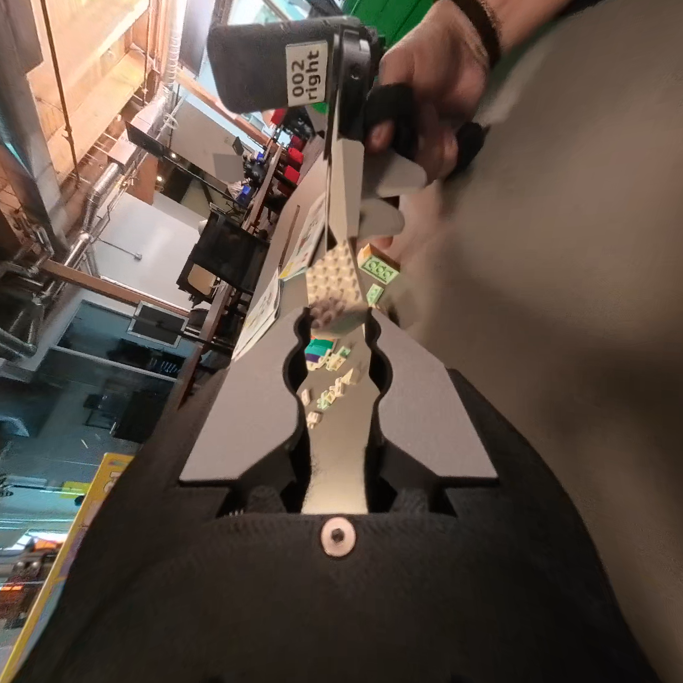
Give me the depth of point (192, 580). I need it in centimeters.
4.5 centimetres
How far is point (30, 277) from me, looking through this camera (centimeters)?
398.7 centimetres
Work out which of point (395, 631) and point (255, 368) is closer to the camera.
Point (395, 631)
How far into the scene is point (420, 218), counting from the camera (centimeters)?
24.6 centimetres
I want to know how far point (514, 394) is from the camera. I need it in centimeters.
13.2 centimetres
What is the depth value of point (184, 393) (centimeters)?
207.4 centimetres
